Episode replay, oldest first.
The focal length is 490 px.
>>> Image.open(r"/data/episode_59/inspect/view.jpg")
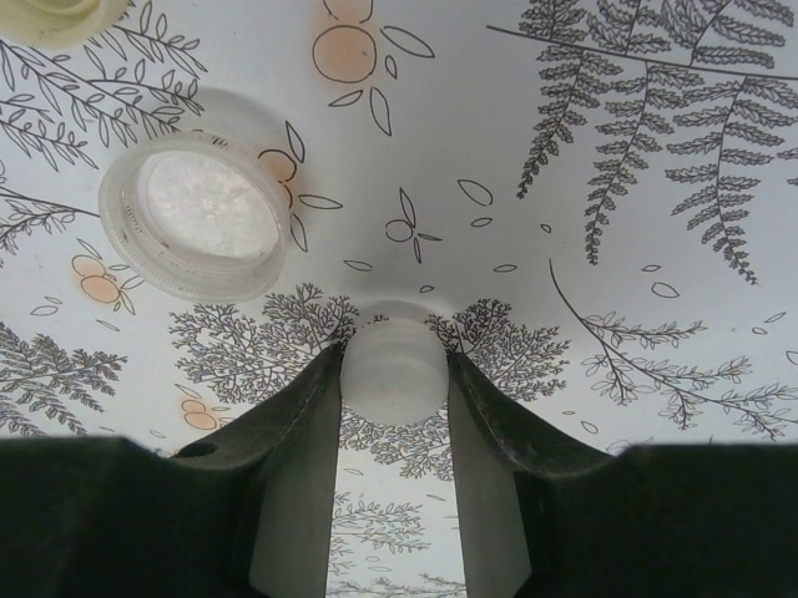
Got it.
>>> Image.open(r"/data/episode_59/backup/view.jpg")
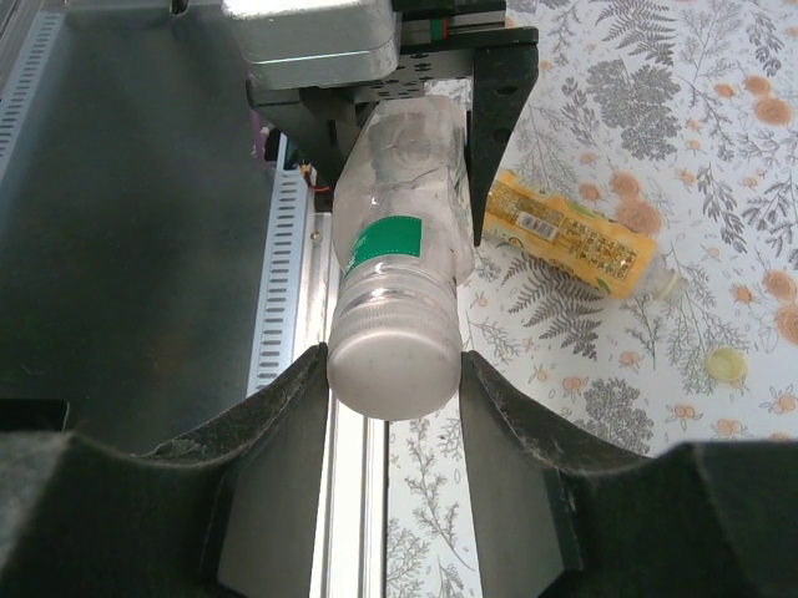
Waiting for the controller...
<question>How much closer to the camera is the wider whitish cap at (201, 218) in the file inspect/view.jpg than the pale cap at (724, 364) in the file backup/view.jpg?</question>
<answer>12.5 inches</answer>
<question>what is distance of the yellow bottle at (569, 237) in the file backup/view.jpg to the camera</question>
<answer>Approximately 17.2 inches</answer>
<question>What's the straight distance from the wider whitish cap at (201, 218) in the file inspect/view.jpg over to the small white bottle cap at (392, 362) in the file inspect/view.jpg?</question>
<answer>Approximately 2.4 inches</answer>
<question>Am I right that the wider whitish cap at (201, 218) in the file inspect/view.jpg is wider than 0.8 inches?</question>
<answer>Yes</answer>
